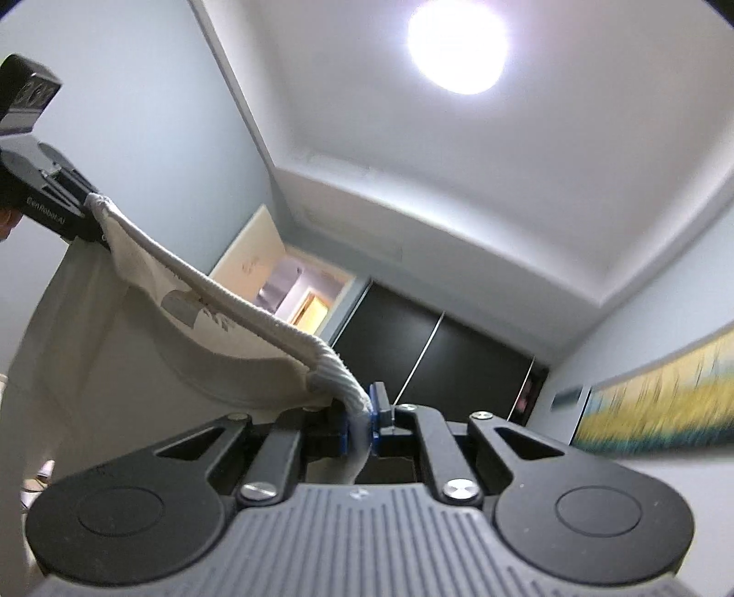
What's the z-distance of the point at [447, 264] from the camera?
8.5ft or so.

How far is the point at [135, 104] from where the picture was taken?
Somewhere near 4.6ft.

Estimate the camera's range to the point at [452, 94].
The camera is 5.3ft from the point at [452, 94].

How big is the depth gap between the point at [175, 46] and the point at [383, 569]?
4.5ft more distance.

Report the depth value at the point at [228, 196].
Estimated at 8.0ft.

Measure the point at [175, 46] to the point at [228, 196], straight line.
About 4.1ft, straight-line.

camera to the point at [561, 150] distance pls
Estimated at 4.9ft.

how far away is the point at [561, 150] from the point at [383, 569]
About 6.7ft, straight-line.

